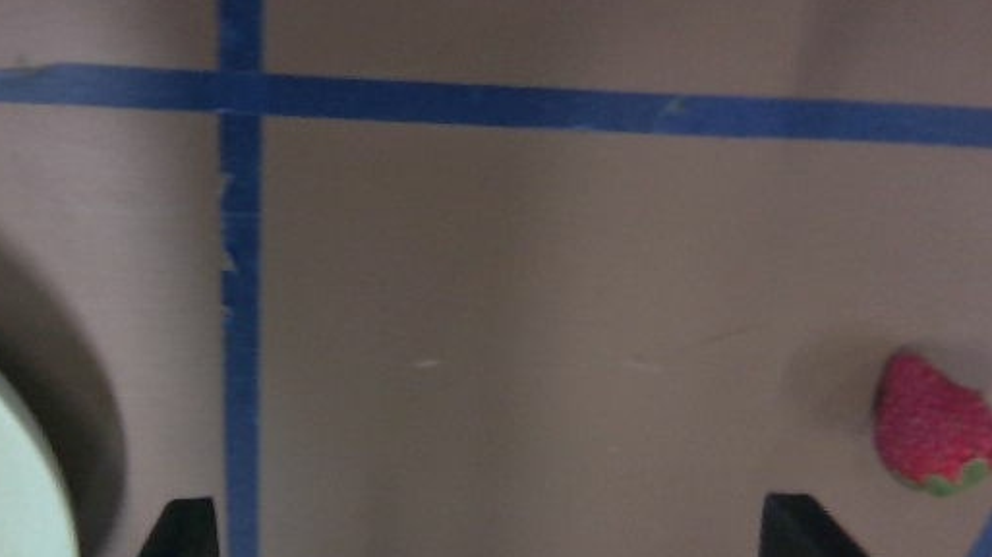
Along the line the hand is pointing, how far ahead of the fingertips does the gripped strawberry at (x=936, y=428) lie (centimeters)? 8
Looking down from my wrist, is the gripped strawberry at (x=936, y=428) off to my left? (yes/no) no
